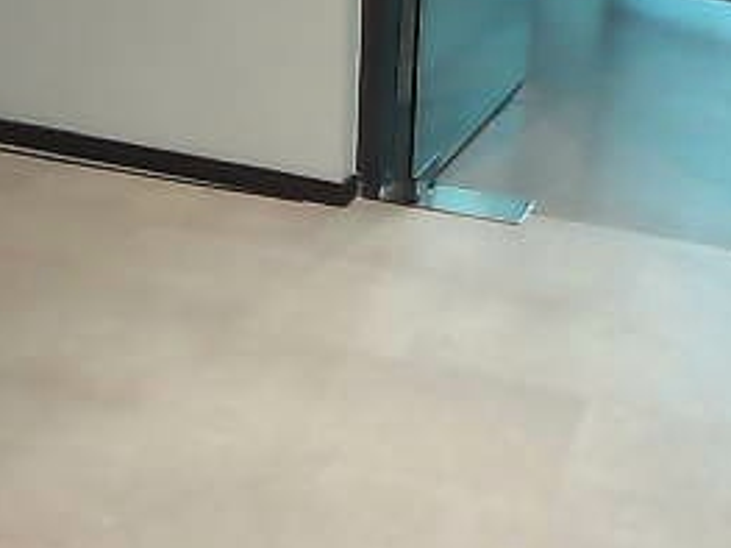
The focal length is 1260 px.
So how far away from us is point (362, 45) in this picture? No need to be exact. Answer: 8 ft
Estimate the distance from the camera to point (312, 23). No need to be exact. Answer: 8 ft
In this image, which is closer: point (654, 98) or point (351, 248)? Answer: point (351, 248)
Depth of point (560, 204) from the viewer? No need to be exact. Answer: 9 ft
Which of these two is further from the camera: point (65, 276), point (62, 12)? Answer: point (62, 12)
Next, the distance between point (62, 12) and point (312, 23). No need to be exact. Answer: 2 ft
Distance, point (65, 276) to point (351, 248)? No need to be exact. Answer: 2 ft
